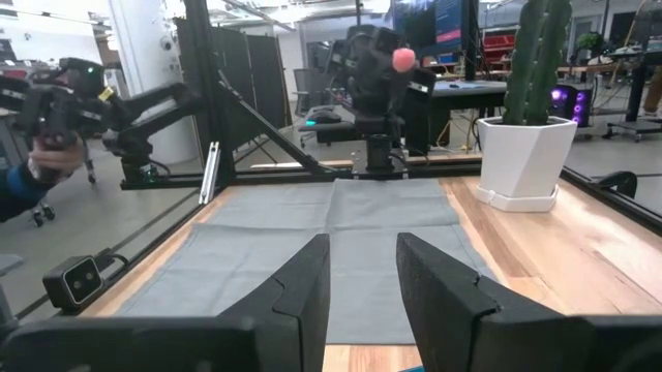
How far away does point (254, 114) sit from the point where this was shot (inches)? Digits only.
29.4

Which would the camera see as farther away: point (101, 292) or point (263, 198)?
point (263, 198)

From where the camera stands, is point (398, 120) or point (47, 258) closer?
point (398, 120)

Tell me the distance from the camera to point (541, 80). Measure in inches. Digits only.
19.5

What's the camera depth reading for point (533, 101) (inches)? Digits only.
19.9

How much is the distance from point (263, 198) to point (47, 258) (inches)? Digits only.
89.5

